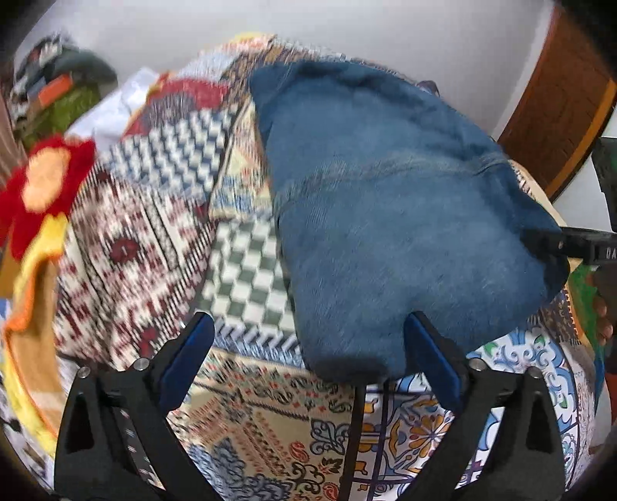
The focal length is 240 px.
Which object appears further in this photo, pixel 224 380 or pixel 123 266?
pixel 123 266

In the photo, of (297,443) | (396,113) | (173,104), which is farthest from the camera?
(173,104)

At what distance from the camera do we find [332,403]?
5.20 inches

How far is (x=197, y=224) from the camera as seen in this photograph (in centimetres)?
24.4

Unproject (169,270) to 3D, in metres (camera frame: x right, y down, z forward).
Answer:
(-0.150, 0.024, 0.219)

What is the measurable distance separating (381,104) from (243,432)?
0.951 feet

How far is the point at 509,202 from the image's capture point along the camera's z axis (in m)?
0.14

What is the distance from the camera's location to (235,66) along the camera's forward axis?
402 millimetres

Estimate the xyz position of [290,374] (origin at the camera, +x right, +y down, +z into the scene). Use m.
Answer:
(-0.014, 0.088, 0.148)

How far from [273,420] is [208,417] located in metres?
0.05

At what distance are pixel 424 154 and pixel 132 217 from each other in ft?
1.01

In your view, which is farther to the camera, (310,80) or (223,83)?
(223,83)

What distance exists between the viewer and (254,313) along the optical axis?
175 mm

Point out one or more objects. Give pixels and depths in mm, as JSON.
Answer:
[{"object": "patchwork bedspread", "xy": [246, 408], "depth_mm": 138}, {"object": "folded jeans", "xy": [390, 215], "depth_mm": 141}]

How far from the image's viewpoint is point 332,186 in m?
0.15

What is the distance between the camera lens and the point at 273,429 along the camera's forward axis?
128mm

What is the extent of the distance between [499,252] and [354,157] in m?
0.13

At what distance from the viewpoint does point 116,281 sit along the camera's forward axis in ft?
0.65
